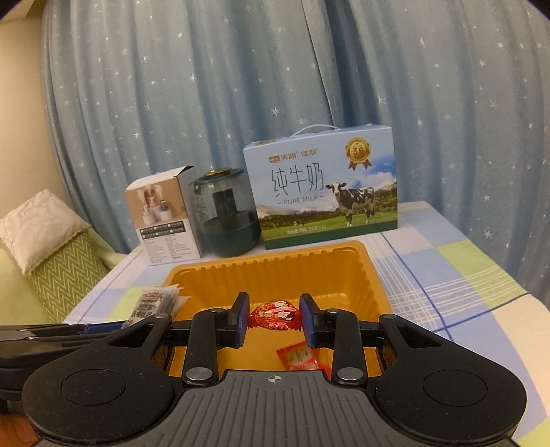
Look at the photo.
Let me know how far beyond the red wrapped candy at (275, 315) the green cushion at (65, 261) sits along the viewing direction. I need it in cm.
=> 75.3 cm
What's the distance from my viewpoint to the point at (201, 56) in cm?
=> 64.4 cm
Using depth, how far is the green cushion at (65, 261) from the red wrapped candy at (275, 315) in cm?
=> 121.3 cm
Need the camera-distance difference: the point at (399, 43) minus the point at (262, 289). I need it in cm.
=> 9.8 cm
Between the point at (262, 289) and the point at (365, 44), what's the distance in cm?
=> 59.0 cm
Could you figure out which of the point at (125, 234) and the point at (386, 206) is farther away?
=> The point at (125, 234)
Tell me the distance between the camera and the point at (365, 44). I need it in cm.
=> 45.6 cm
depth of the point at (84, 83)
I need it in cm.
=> 81.4 cm
